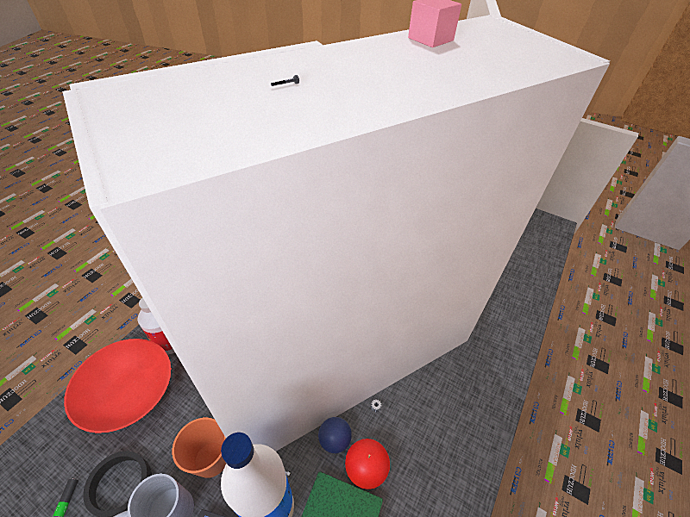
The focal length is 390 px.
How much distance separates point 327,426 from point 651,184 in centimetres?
196.2

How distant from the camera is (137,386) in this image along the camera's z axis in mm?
733

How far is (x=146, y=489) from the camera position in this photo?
1.881 ft

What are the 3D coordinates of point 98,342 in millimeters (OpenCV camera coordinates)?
(-945, 323, 1495)

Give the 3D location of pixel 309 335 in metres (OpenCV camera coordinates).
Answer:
(-0.042, 0.091, 0.462)

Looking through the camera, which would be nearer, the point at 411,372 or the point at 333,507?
the point at 333,507

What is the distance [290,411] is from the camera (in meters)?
0.584

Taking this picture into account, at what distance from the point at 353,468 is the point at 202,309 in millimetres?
411

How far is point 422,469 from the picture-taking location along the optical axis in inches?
25.85

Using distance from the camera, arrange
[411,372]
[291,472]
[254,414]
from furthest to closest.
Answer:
[411,372] → [291,472] → [254,414]

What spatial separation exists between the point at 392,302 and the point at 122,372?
0.565m

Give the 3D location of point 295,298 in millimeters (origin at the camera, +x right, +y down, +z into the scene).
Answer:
(-50, 41, 396)

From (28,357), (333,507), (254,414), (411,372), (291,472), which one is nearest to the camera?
(254,414)

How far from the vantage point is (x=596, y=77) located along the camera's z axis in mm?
413

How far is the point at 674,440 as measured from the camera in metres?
1.316

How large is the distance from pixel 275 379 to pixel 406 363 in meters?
0.304

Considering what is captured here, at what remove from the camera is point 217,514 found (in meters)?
0.582

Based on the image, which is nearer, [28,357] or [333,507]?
[333,507]

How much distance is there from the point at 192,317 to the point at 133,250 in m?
0.094

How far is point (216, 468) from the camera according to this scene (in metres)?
0.607

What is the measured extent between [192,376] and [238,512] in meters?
0.185

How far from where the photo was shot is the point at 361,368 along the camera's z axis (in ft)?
2.028

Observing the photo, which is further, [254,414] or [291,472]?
[291,472]
